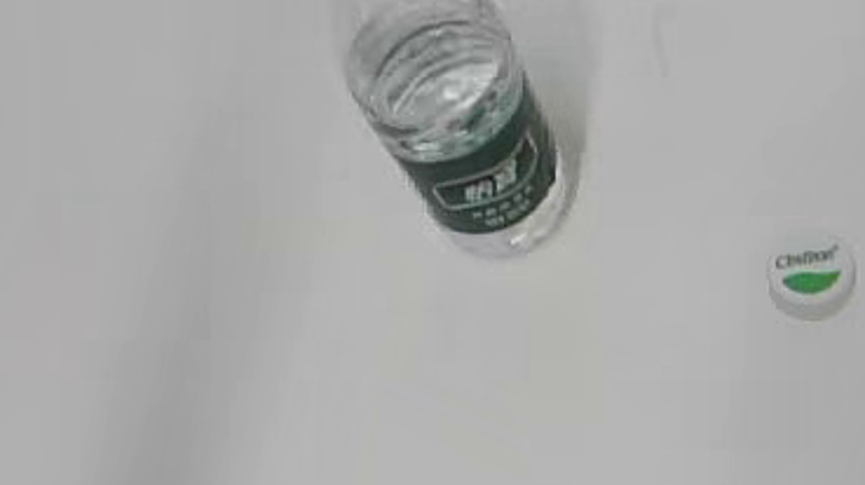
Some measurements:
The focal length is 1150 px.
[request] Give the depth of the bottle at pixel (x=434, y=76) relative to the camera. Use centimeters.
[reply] 38.5 cm
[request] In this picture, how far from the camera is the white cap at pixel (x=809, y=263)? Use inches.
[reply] 17.2 in
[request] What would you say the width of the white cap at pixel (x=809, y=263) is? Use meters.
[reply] 0.031 m
